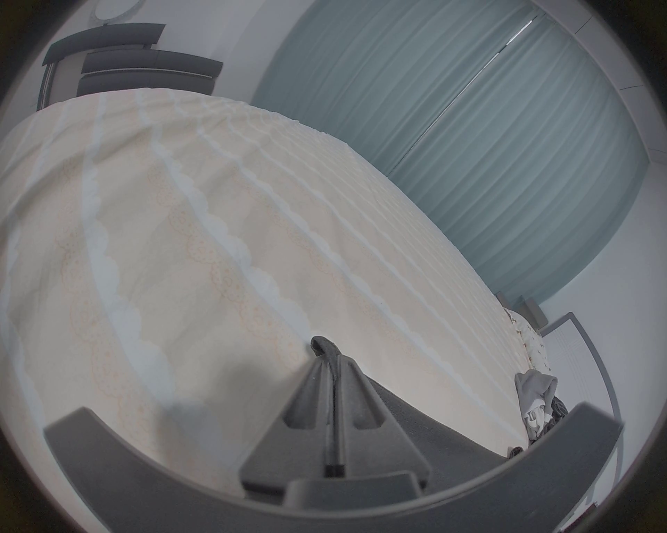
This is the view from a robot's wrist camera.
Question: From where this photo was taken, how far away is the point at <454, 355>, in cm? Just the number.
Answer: 18.9

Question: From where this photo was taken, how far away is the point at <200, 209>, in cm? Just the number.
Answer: 11.2

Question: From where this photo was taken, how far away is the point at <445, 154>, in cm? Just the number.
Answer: 97.9

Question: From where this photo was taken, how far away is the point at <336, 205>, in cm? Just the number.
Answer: 25.1

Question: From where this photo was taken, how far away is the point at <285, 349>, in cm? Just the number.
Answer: 9.2

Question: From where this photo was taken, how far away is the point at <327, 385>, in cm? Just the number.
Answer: 6.8

